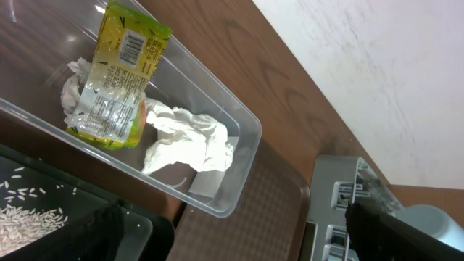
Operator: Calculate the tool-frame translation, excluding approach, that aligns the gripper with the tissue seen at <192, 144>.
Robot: Left: 4.9 cm, down: 6.8 cm
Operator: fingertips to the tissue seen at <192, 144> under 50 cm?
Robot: Yes
